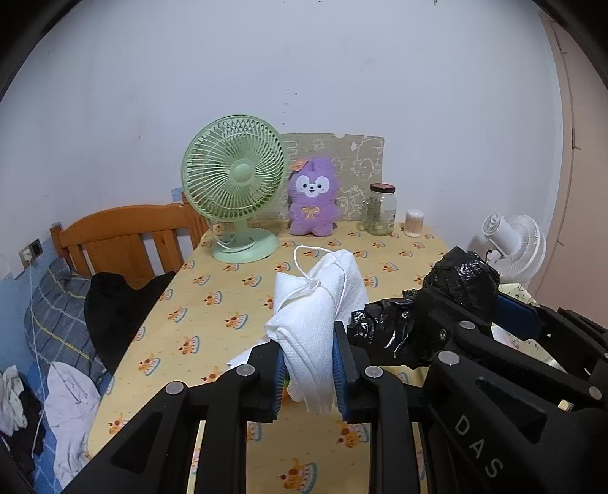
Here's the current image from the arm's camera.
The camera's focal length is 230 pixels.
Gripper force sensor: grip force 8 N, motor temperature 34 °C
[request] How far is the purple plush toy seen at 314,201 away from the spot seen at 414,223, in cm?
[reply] It comes to 30.2 centimeters.
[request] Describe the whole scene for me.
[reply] A table with a patterned yellow covering stands against a pale wall, with a green fan, a purple plush toy, a glass jar and a small white container towards the back. In front, a black gripper holds a bundle of white cloth. A wooden headboard and some clothes are on the left, and a white fan is on the right.
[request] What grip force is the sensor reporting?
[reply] 8 N
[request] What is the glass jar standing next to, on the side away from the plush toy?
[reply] The glass jar is next to a small white cylindrical container.
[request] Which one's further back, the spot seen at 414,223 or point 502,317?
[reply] My answer is the spot seen at 414,223.
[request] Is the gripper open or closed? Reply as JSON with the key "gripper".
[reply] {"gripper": "closed"}
